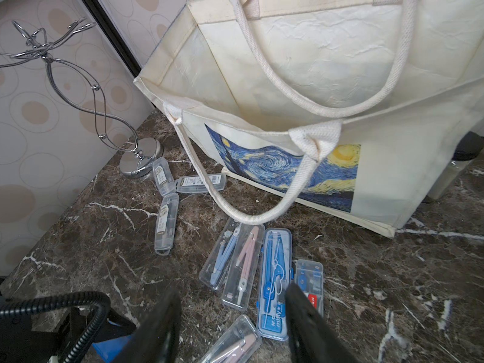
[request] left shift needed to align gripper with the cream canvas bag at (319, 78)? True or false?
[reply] False
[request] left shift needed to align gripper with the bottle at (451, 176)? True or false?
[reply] False
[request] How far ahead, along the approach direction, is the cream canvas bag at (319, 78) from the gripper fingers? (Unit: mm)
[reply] Around 274 millimeters
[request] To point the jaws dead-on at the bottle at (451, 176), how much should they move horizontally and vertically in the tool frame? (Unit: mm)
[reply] Right 316 millimeters, then down 38 millimeters
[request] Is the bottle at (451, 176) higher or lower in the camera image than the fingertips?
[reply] Higher
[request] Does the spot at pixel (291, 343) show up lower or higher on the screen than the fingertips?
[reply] Lower
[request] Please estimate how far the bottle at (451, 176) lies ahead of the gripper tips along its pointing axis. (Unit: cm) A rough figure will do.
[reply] Around 20 centimeters
